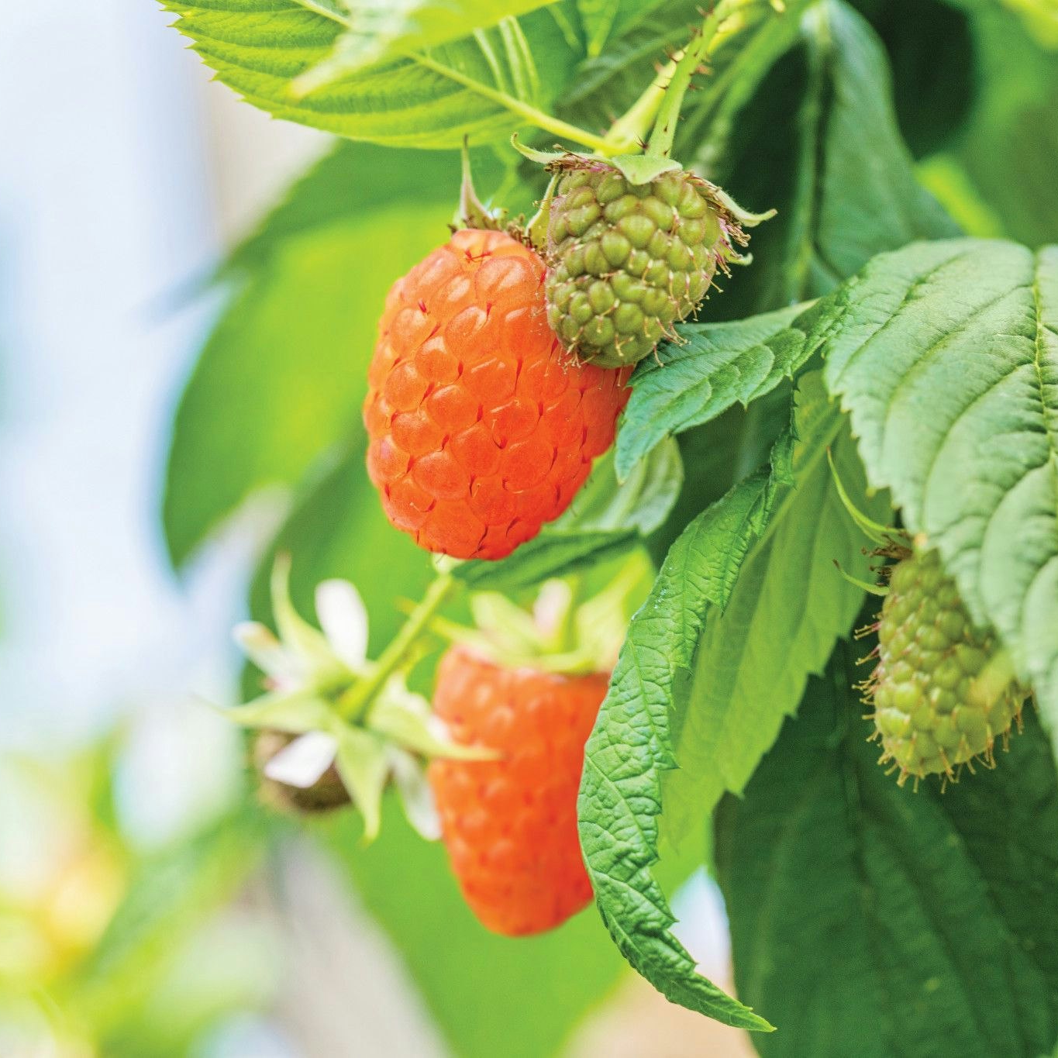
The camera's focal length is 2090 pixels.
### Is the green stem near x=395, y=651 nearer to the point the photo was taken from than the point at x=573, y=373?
no

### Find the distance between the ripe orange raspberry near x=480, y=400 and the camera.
15.5 centimetres

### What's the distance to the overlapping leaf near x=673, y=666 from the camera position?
14.4 centimetres

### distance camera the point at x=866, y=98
19.9 centimetres

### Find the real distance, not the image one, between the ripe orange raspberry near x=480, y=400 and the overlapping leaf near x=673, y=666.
2.7 centimetres

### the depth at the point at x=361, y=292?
25.8 centimetres

